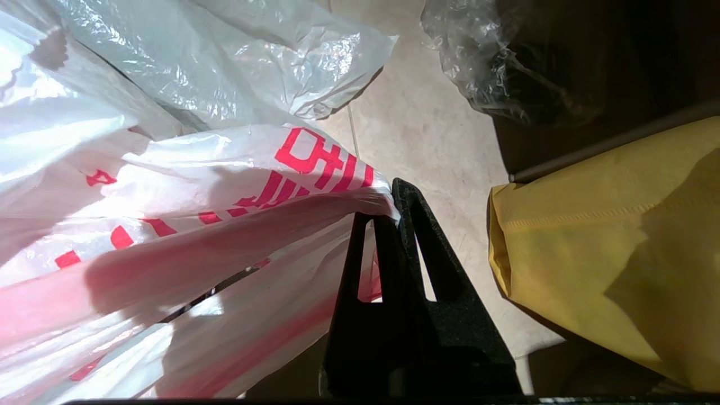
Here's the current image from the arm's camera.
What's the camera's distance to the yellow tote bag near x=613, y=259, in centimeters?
36.4 cm.
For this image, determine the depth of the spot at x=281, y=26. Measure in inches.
14.2 in.
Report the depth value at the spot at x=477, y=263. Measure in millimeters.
487 mm.
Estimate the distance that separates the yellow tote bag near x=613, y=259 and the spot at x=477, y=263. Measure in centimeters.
15.9 cm.
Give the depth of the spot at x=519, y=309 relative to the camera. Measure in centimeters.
48.9 cm.
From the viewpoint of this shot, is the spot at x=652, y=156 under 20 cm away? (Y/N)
N.
